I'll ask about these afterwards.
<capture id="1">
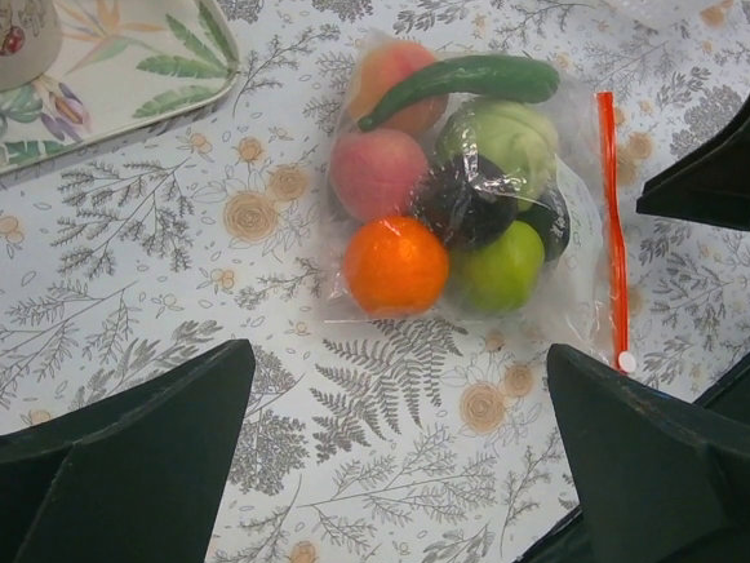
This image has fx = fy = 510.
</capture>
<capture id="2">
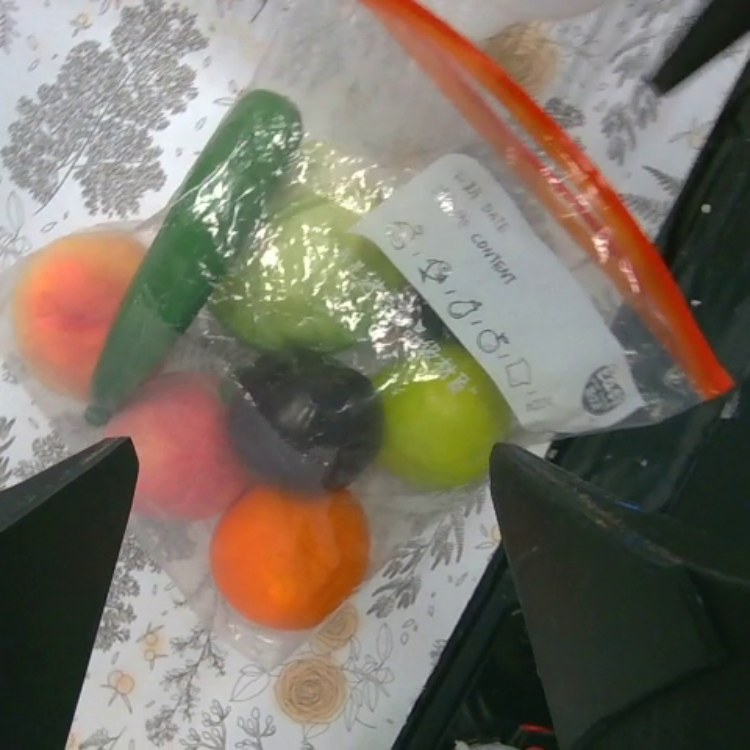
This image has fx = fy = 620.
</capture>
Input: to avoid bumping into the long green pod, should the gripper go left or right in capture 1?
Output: left
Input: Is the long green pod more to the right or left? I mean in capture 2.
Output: left
